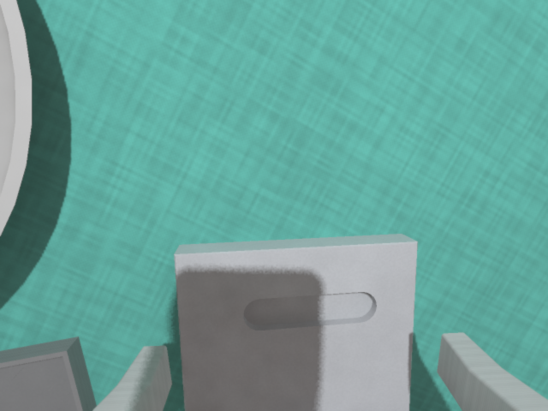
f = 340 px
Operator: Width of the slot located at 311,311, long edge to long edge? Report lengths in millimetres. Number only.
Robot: 13
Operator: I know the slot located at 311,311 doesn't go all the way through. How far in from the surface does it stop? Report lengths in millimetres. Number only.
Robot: 4
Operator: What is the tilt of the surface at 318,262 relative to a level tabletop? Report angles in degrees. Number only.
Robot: 0
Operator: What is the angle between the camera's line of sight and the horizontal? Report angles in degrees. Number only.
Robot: 79
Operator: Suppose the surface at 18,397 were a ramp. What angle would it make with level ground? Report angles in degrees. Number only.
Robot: 0
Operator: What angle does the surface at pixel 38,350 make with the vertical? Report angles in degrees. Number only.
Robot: 0
